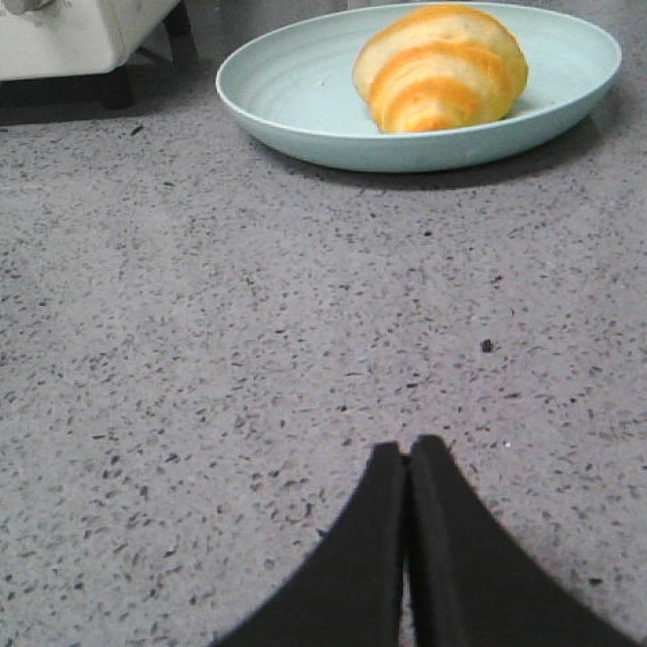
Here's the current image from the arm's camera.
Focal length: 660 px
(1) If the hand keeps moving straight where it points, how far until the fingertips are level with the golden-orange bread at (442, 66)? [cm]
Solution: Something like 20.9 cm.
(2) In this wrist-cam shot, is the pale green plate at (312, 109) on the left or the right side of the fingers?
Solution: Left, I think.
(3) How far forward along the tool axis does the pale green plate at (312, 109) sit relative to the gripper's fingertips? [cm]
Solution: Estimated 26.9 cm.
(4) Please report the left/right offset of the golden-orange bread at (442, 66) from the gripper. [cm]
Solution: Roughly 1.6 cm to the right for the golden-orange bread at (442, 66).
